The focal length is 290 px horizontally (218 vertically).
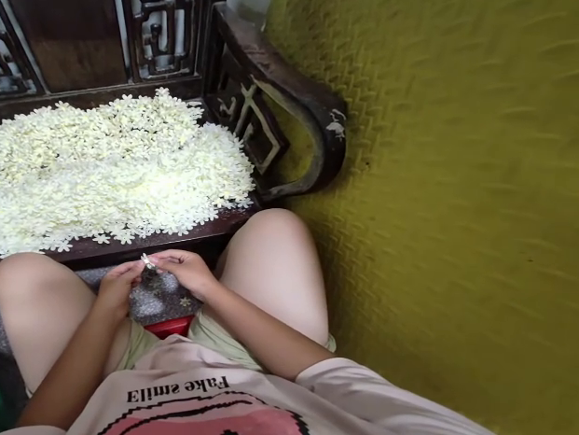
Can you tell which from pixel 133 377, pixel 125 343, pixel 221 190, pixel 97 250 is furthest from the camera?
pixel 221 190

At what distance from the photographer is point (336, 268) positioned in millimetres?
545

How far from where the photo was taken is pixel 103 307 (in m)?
0.32

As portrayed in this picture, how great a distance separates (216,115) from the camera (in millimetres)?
717

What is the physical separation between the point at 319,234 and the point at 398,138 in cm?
23.4

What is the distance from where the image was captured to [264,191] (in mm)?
639

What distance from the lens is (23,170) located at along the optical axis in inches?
18.52

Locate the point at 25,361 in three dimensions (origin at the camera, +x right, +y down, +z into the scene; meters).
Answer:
(-0.319, 0.247, 0.263)

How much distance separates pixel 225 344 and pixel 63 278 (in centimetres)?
26.8

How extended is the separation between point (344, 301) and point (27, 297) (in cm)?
47.9

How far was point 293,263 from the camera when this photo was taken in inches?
18.02

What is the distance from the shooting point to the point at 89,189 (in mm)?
431

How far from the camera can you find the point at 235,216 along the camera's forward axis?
625 mm

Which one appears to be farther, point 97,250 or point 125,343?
point 97,250

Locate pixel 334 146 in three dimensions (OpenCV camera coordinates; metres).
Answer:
(0.048, -0.117, 0.446)

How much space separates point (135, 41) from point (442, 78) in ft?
1.78

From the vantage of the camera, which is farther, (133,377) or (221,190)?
(221,190)

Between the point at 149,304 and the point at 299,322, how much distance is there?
0.52 meters

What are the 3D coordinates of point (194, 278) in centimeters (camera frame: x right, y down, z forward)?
(-12.3, 11.1, 39.1)

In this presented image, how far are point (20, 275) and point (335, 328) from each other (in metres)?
0.53

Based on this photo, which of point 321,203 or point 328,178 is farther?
point 321,203

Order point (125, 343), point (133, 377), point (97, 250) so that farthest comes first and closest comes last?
point (97, 250) > point (125, 343) > point (133, 377)

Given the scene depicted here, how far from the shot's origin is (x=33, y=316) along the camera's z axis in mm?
274
